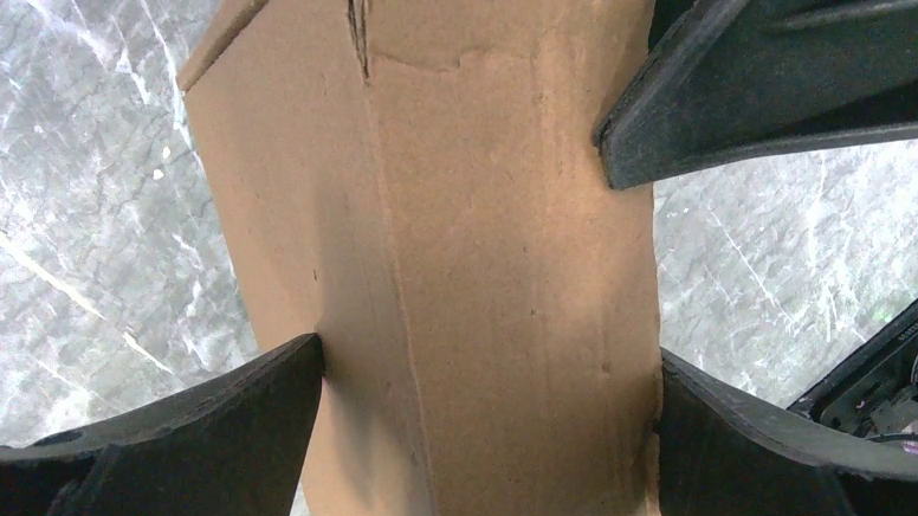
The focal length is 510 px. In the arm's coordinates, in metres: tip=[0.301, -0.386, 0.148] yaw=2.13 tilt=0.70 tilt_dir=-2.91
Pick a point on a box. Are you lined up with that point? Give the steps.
Box: at (437, 239)
Going straight down, the gripper lands at: (479, 347)
Gap right in the picture ≈ -0.020 m
Gap up in the picture ≈ 0.040 m
Picture right, in the arm's axes = (cos(yaw), sin(yaw)) = (cos(2.13), sin(2.13)) = (-0.531, 0.848)
Picture up, in the arm's axes = (-sin(yaw), cos(yaw)) = (-0.848, -0.531)
Move = gap right × picture right + gap up × picture up = -0.020 × (-0.531, 0.848) + 0.040 × (-0.848, -0.531) = (-0.023, -0.038) m
Goal = tip + move = (0.301, -0.386) + (-0.023, -0.038) = (0.278, -0.424) m
Length of the move = √((-0.023)² + (-0.038)²) = 0.044 m
Lined up (within 0.02 m)? 0.044 ≥ 0.02, so no
